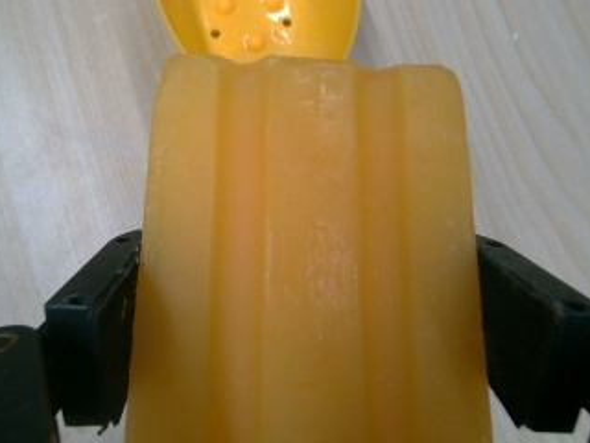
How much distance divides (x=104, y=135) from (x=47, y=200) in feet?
0.13

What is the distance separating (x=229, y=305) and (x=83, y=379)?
27mm

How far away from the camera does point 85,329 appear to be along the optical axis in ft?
0.20

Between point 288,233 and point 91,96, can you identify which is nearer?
point 288,233

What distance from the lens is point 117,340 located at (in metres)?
0.07

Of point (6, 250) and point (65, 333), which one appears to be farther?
point (6, 250)

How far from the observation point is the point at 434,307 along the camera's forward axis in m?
0.08

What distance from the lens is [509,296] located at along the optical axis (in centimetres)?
7.6

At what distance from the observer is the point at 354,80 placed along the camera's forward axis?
0.09m

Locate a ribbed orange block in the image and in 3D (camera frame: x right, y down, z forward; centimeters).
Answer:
(305, 268), at (0.2, 0.9, 7.7)

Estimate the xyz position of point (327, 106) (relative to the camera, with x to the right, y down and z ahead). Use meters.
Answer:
(0.006, -0.024, 0.084)

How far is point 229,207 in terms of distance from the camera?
7.9 centimetres

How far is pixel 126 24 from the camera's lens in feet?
0.61

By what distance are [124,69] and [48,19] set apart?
44mm

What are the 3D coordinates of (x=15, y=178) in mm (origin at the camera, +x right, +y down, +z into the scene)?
(-127, -20, 171)

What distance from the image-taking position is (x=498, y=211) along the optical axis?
209mm

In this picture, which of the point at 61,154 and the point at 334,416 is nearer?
the point at 334,416

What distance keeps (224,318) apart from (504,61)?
8.44 inches
